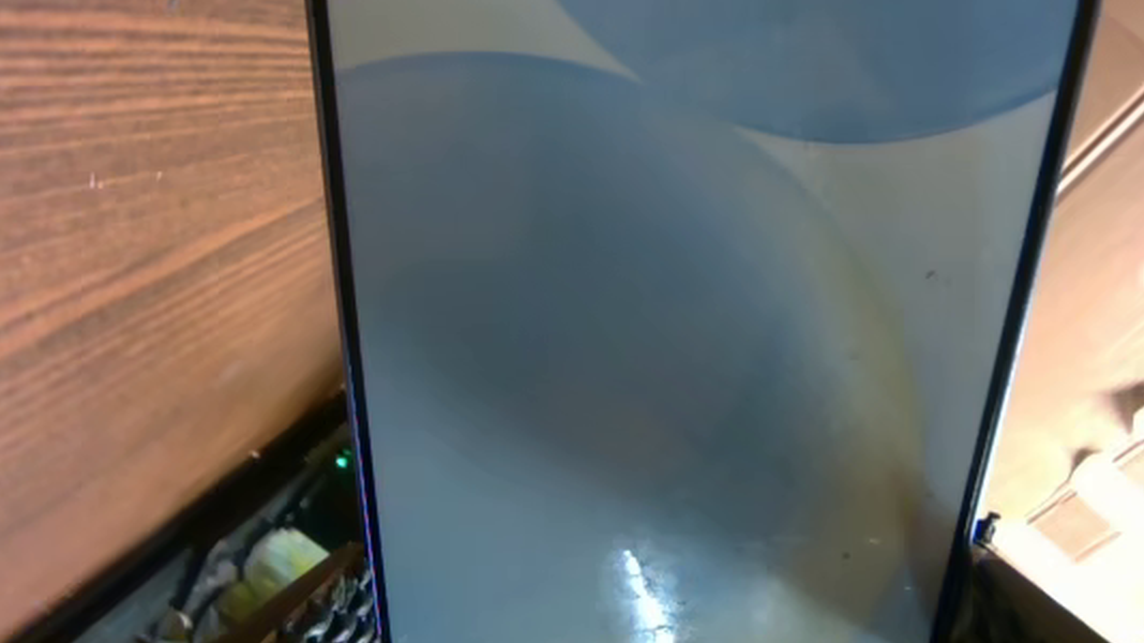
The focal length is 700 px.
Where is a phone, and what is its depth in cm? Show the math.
Position in the image: (695, 155)
Opposite edges: (343, 334), (1018, 334)
Size in pixels = 1018 − 343 = 675 px
Actual size ≈ 7.7 cm
Distance = focal length × actual size / size in pixels = 700 × 7.7 / 675 = 8.0 cm
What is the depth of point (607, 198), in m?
0.076
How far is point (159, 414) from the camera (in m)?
0.273
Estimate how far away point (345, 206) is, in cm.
7.6
